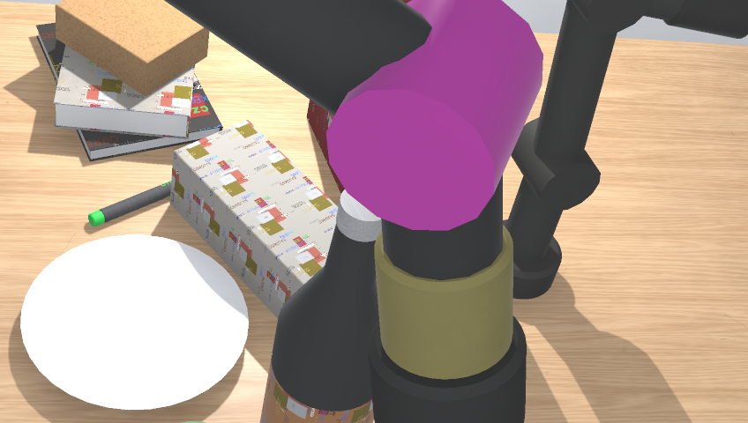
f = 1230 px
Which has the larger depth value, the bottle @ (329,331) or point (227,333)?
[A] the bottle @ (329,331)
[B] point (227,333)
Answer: [B]
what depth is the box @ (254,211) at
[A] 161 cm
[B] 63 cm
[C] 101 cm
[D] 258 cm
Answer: [C]
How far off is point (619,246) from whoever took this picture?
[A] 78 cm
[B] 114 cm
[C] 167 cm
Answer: [B]
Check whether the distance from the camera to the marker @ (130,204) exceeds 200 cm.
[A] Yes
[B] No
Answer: [B]
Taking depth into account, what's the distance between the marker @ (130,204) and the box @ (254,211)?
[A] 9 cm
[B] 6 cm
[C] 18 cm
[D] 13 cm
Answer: [D]
